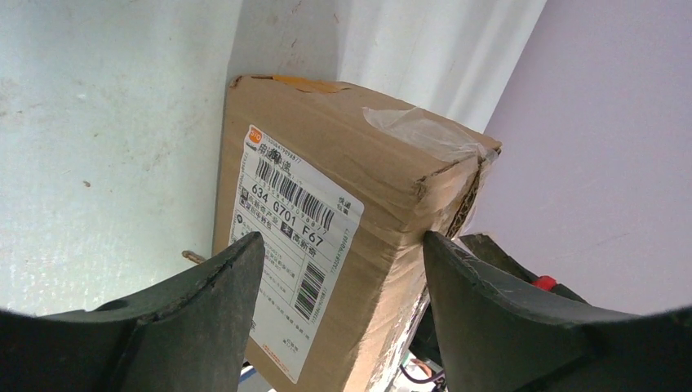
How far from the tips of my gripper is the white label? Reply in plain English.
Measured at the fingertips, my distance to the white label is 2.8 cm.
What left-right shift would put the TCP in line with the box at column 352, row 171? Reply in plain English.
The left/right displacement of the box relative to the tool tip is 0.4 cm to the right.
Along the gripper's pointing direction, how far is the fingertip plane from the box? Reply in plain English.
Along the tool axis, the box sits beyond the tool tip by 1.3 cm.
